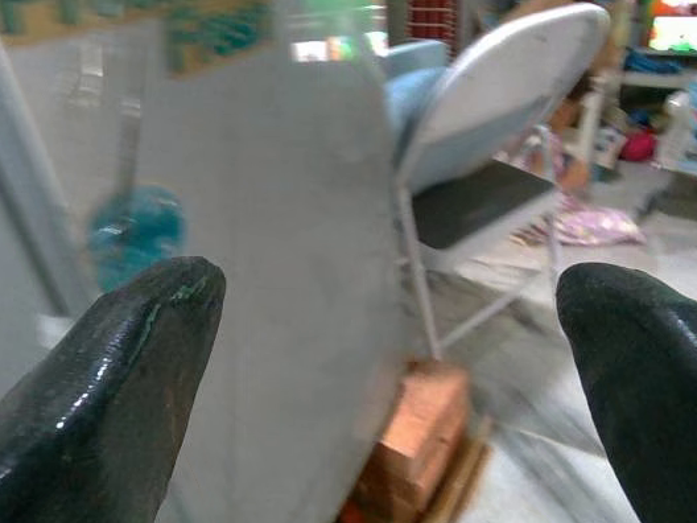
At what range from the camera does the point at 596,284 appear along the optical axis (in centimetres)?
8.9

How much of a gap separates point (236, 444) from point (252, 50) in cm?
34.4

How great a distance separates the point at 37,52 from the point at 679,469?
1.074ft

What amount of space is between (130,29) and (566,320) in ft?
1.058

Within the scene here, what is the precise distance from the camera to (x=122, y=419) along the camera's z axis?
0.210 feet

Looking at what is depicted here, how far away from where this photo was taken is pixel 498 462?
0.978m

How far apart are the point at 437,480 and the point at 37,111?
2.651 ft

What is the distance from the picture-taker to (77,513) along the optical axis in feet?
0.193

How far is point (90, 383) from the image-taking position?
2.42 inches

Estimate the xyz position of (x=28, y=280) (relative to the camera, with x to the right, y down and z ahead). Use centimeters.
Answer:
(-19.4, 1.1, 32.7)

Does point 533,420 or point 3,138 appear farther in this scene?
point 533,420

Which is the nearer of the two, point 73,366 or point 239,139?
point 73,366

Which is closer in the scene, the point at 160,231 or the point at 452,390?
the point at 160,231

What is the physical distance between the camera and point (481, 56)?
73.8 centimetres

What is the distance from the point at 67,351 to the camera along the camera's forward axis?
0.066 m

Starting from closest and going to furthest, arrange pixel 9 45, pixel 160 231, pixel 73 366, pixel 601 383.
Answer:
pixel 73 366 < pixel 601 383 < pixel 9 45 < pixel 160 231

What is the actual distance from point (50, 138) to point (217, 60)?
0.470 ft

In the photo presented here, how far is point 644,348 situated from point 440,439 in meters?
0.847

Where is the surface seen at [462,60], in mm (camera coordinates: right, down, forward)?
(158, -280, 740)

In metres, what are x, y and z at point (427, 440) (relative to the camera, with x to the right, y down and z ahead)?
(0.121, 0.275, 0.835)

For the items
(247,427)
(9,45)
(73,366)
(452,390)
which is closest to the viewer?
(73,366)

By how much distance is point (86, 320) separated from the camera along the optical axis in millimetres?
72

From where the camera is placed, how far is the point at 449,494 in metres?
0.891
